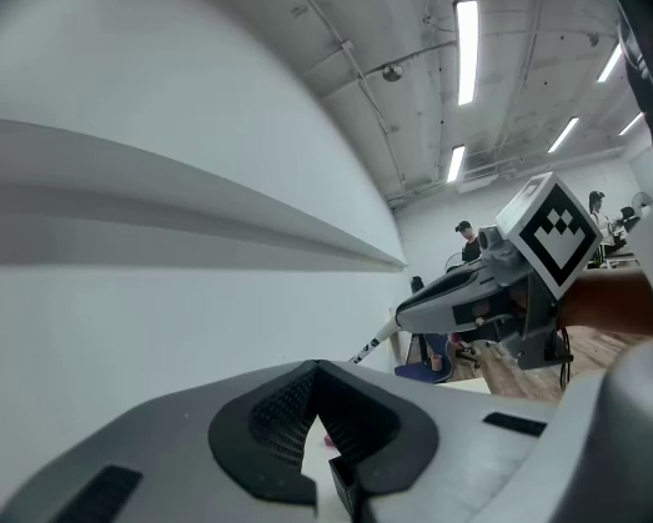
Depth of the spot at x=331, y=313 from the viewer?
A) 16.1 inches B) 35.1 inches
B) 35.1 inches
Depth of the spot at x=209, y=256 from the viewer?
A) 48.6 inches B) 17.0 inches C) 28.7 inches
B) 17.0 inches
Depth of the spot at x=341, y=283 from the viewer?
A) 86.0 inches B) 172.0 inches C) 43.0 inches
C) 43.0 inches
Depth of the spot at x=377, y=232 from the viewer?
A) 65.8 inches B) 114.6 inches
A) 65.8 inches
